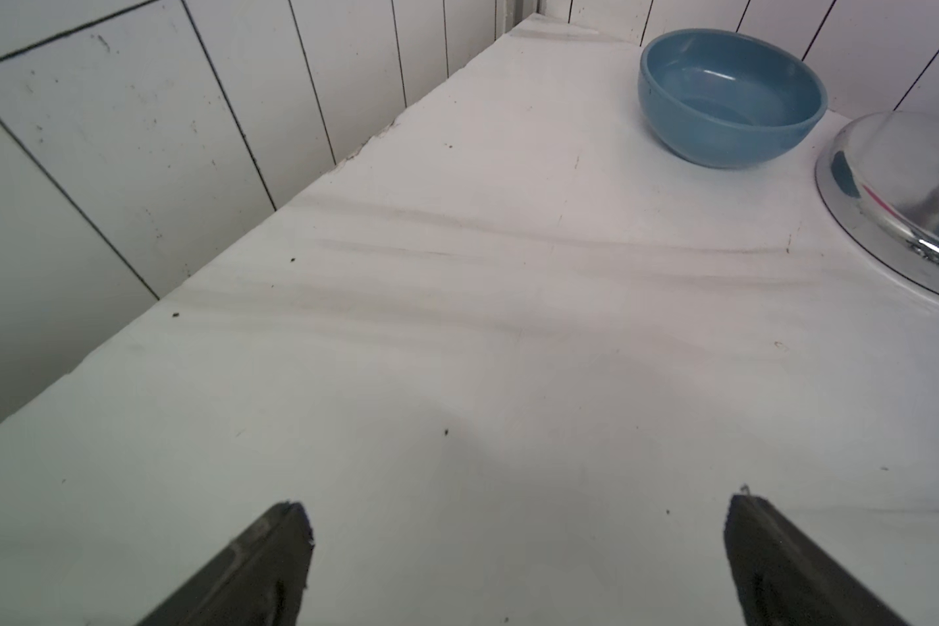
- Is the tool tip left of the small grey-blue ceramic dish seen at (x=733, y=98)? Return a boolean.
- true
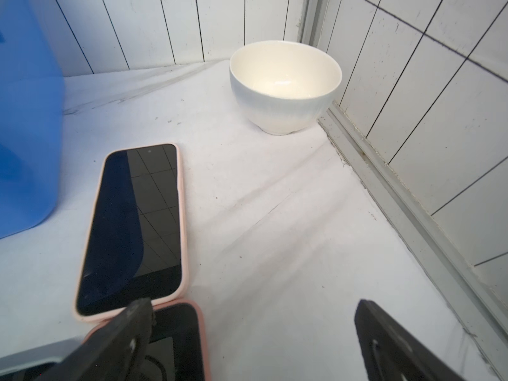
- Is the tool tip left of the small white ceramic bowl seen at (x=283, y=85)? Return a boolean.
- true
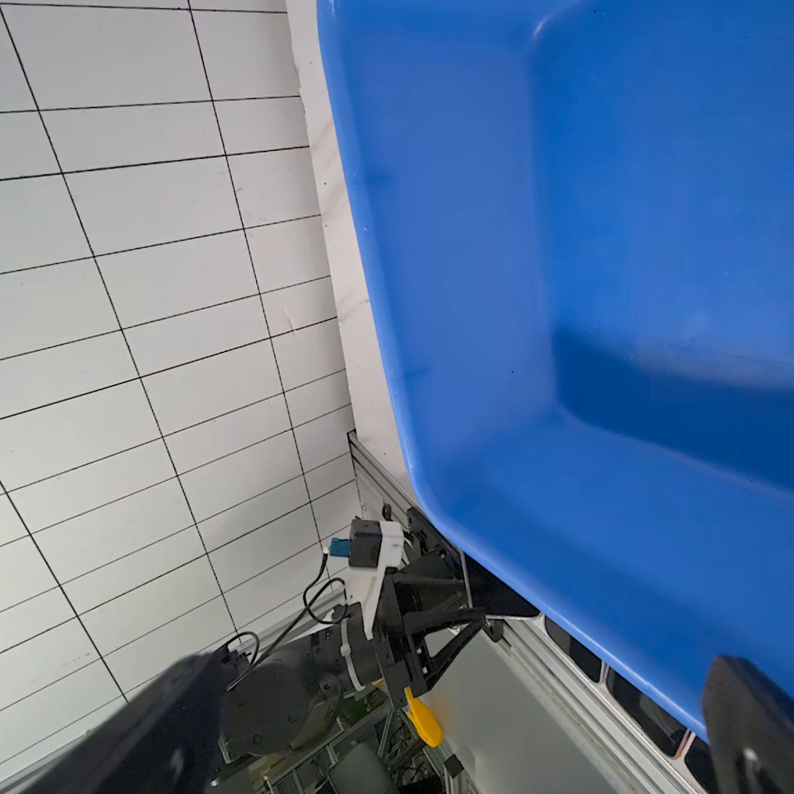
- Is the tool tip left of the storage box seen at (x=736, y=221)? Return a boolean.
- true
